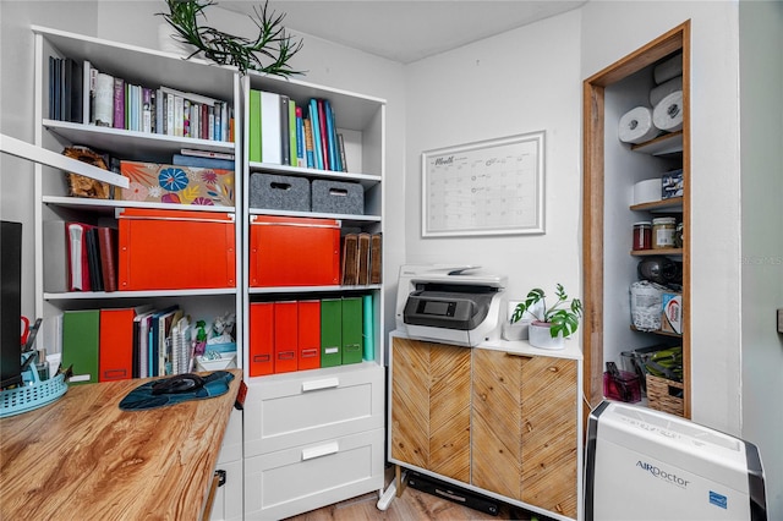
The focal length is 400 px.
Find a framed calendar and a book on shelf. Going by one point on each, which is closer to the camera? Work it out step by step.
Framed calendar: pixel (485, 187), depth: about 189.1 cm
Book on shelf: pixel (270, 129), depth: about 150.8 cm
Depths: 150.8 < 189.1
Closer: book on shelf
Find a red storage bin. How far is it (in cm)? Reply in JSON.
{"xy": [175, 250], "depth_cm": 137.1}
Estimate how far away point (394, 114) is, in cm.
210.1
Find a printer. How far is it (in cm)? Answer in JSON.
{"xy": [449, 303], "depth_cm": 151.2}
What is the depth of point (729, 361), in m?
1.215
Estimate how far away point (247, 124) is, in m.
1.454
